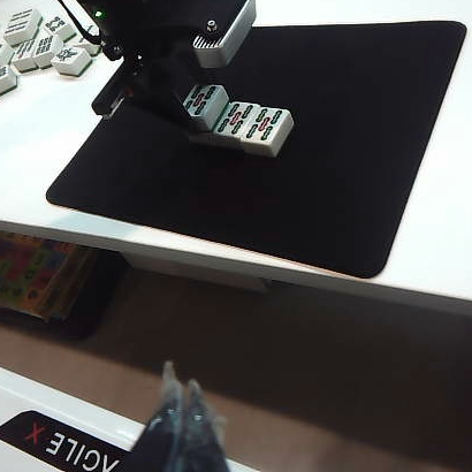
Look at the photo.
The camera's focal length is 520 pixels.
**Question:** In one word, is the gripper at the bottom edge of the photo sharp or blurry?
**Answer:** Blurry

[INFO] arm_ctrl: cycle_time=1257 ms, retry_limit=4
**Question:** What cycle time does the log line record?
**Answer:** The recorded cycle time is 1257 ms.

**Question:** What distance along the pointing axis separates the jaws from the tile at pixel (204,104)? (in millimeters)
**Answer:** around 397 mm

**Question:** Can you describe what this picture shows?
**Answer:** A black robot arm reaches over a few mahjong tiles on a dark mat on a white table, with more tiles at the upper left and another gripper at the bottom.

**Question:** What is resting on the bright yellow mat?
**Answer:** The mat is black, with mahjong tiles on it.

